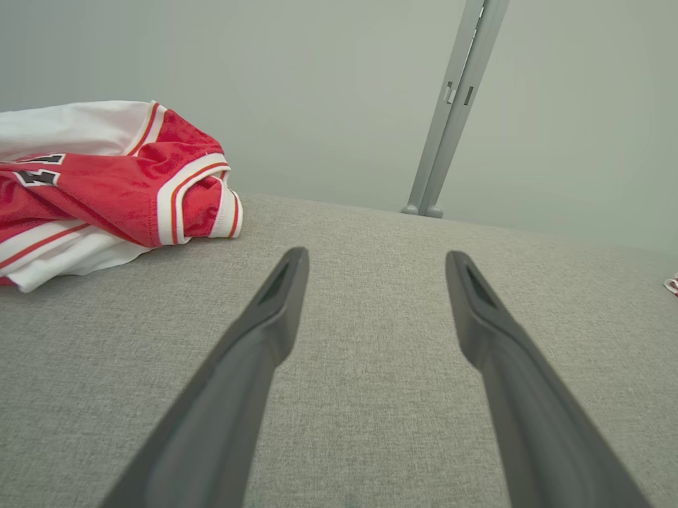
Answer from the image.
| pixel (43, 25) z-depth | 0.435 m |
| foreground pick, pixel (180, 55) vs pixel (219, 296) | pixel (219, 296) |
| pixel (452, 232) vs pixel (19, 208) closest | pixel (19, 208) |
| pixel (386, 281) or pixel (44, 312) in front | pixel (44, 312) |
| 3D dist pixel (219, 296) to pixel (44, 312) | 0.101 m |
